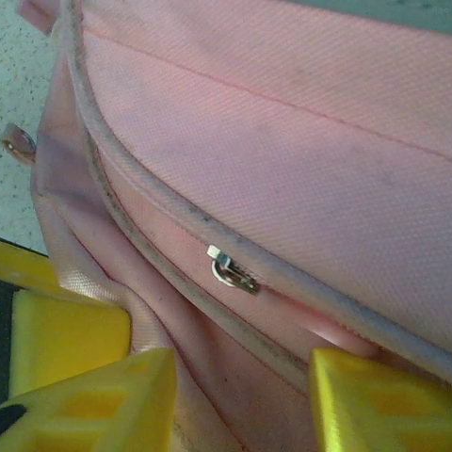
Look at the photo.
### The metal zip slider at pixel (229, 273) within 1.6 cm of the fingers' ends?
No

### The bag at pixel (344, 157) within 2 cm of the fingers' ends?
No

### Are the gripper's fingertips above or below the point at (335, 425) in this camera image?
Above

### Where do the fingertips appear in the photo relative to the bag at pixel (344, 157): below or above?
Below

